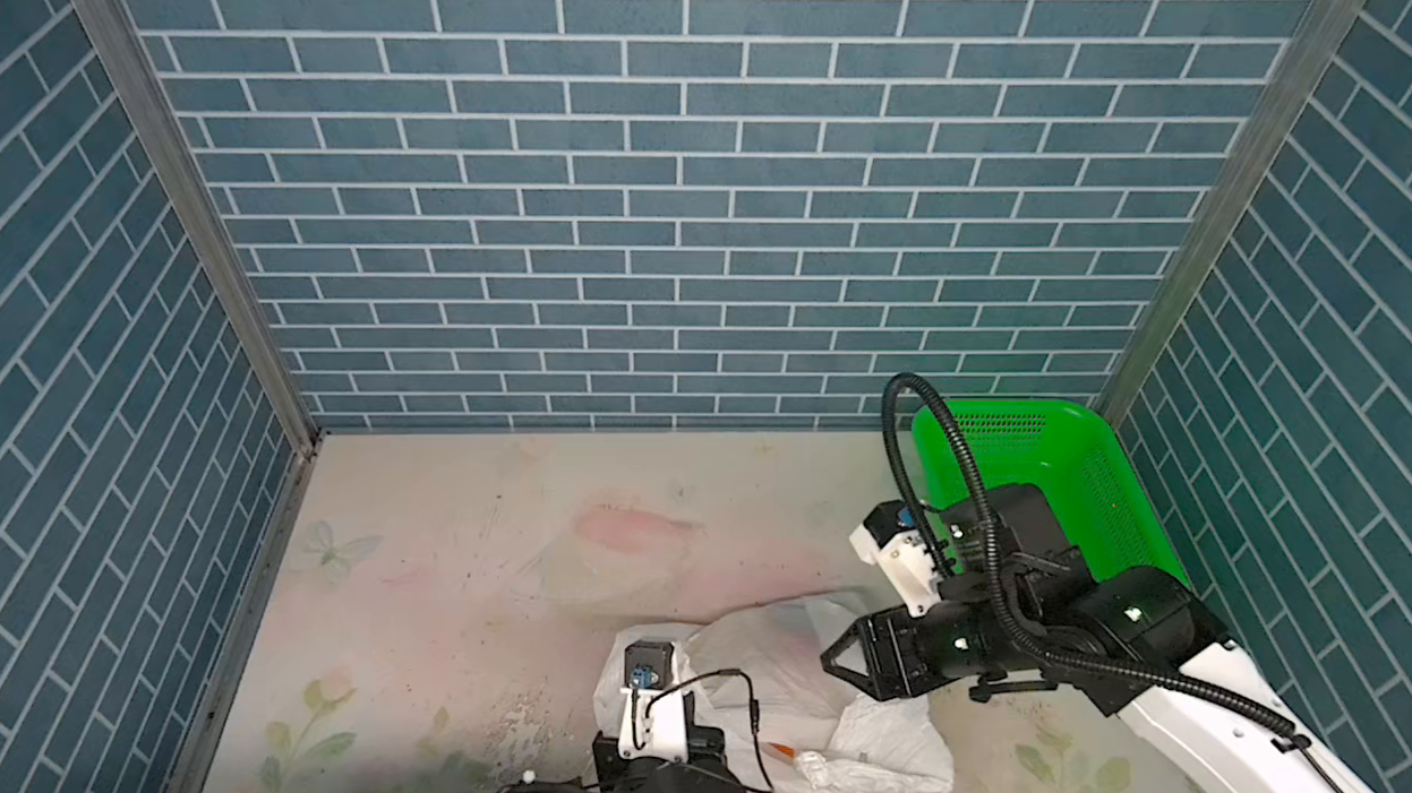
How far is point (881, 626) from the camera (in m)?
0.624
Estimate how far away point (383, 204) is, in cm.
99.6
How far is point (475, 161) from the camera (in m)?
0.957
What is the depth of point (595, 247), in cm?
103.9
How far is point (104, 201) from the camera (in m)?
0.847
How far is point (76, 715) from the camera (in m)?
0.792
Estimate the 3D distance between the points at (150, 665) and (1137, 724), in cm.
94.1
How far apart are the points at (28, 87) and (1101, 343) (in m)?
1.257
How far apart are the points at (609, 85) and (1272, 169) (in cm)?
74.2
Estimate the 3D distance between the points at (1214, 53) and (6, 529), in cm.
124.4
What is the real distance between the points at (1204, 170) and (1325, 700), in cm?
60.2
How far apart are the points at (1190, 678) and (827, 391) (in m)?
0.808
